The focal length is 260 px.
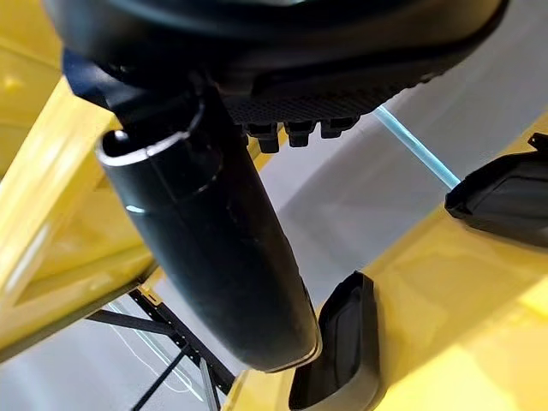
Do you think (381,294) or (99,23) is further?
(381,294)

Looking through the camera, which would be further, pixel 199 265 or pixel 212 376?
pixel 212 376

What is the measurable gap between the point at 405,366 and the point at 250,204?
0.323 meters

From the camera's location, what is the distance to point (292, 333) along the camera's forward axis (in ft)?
0.265

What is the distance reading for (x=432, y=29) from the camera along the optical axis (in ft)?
0.151

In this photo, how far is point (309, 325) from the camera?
87 millimetres

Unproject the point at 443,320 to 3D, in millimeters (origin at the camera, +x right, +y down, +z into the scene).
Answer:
(189, 119, 289)

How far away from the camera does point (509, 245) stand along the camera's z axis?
0.971 ft

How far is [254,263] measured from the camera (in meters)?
0.064

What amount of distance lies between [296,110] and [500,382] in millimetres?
268

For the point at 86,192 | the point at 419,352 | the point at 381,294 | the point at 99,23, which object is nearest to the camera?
the point at 99,23

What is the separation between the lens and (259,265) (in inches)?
2.54

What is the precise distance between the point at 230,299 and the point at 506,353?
0.267 metres

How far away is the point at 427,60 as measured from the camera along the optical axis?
50mm

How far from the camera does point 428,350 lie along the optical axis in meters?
0.279

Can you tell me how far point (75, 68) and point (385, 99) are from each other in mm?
67

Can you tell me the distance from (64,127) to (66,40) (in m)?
0.174

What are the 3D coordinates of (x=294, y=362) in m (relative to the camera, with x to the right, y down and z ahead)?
(0.007, 0.051, 0.089)

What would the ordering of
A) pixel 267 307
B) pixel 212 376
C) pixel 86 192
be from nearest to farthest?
1. pixel 267 307
2. pixel 86 192
3. pixel 212 376

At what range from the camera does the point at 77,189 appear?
0.190 metres

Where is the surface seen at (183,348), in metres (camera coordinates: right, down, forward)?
(-0.271, 0.405, 0.777)

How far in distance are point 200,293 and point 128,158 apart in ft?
0.118

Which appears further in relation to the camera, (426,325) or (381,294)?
(381,294)
